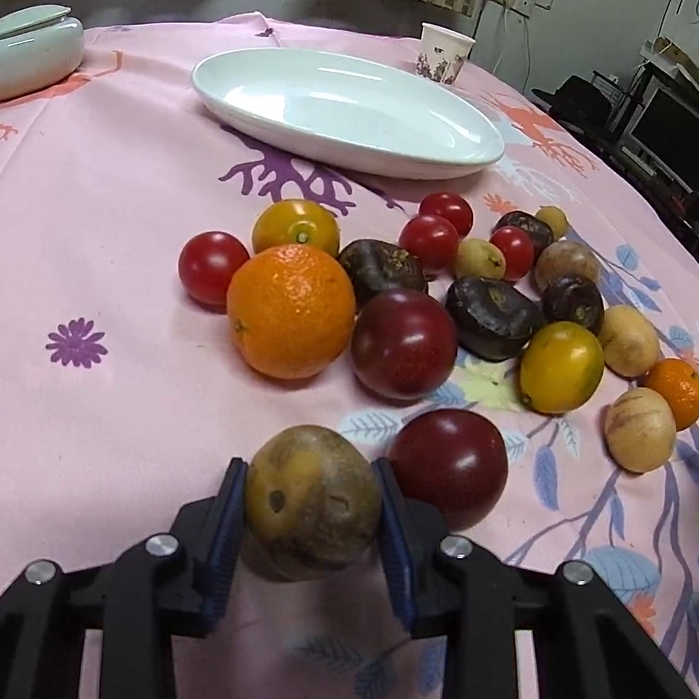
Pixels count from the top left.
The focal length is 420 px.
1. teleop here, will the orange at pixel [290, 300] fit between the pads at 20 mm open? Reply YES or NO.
NO.
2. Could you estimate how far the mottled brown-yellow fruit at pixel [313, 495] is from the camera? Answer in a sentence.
I'd estimate 93 mm.
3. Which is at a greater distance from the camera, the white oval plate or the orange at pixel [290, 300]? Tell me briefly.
The white oval plate, I'd say.
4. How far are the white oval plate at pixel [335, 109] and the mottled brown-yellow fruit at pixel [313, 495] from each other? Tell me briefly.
Roughly 319 mm in a straight line.
